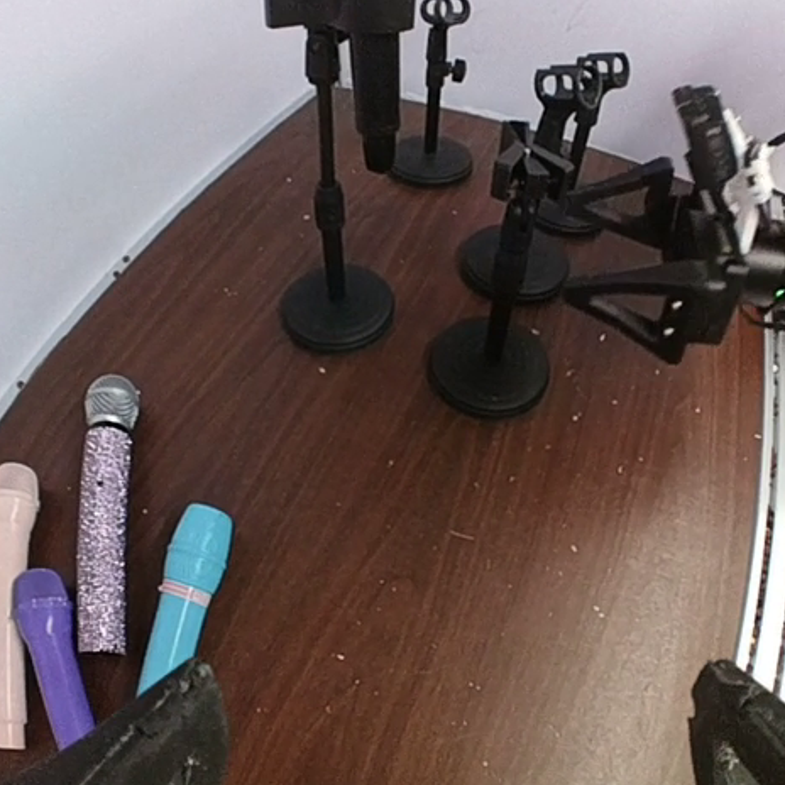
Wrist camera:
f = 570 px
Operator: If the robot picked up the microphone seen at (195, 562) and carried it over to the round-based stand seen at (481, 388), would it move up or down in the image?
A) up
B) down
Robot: A)
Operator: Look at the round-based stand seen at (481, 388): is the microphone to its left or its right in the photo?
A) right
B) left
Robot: B)
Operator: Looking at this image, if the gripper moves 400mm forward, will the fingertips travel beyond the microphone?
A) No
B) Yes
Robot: B)
